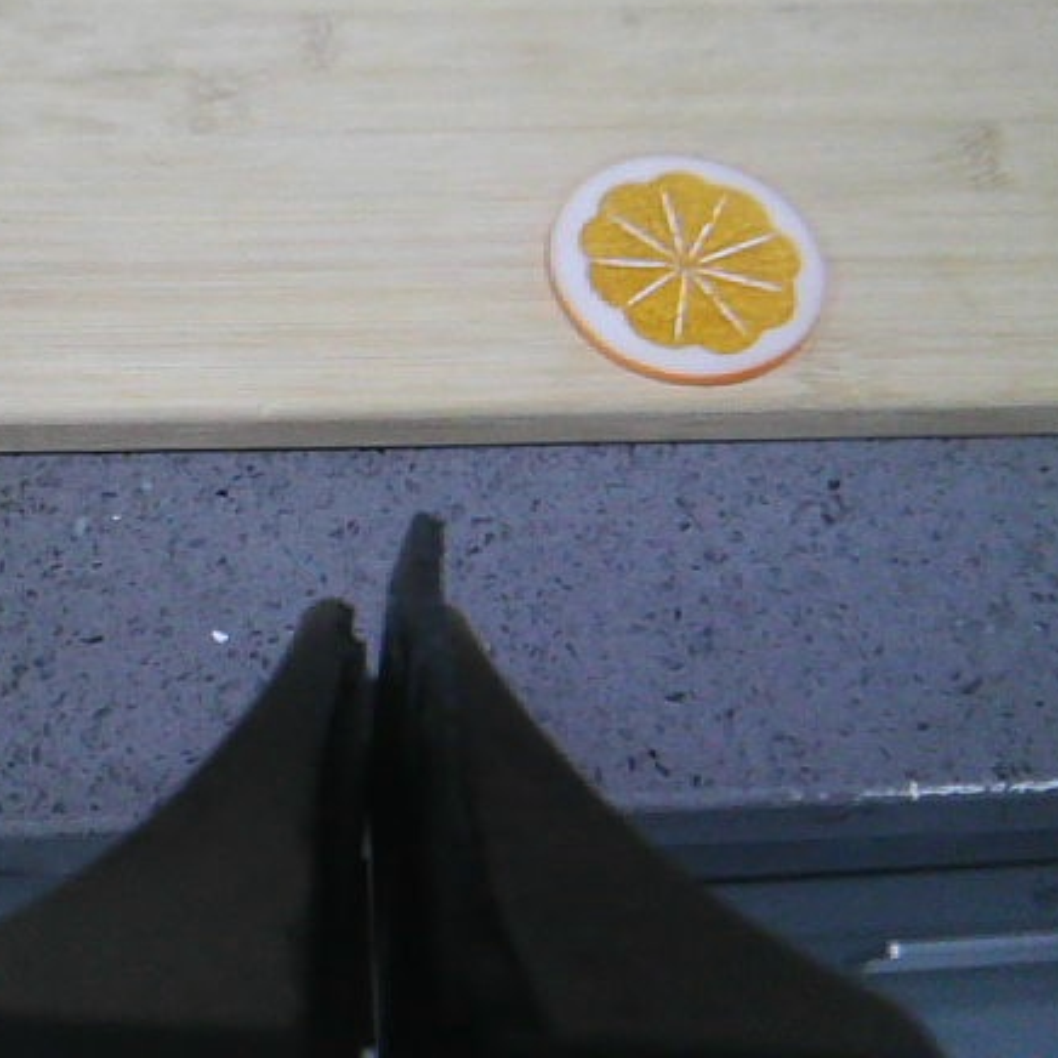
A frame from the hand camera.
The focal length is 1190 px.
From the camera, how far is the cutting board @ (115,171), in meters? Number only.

0.270

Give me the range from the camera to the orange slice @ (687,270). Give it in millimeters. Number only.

253

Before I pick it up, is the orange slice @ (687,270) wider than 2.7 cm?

yes

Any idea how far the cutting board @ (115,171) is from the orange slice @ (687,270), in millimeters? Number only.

129

